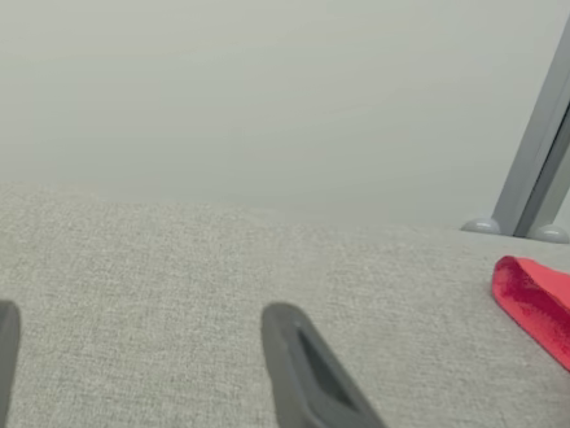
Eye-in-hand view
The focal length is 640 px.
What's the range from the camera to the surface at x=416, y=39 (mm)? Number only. 618
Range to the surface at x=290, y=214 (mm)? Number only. 376
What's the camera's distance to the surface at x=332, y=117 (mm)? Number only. 649
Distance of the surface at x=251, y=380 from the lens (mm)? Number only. 232
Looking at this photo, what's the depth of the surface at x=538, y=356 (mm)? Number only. 277
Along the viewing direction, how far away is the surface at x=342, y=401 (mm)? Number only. 85
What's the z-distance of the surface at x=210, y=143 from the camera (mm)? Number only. 660
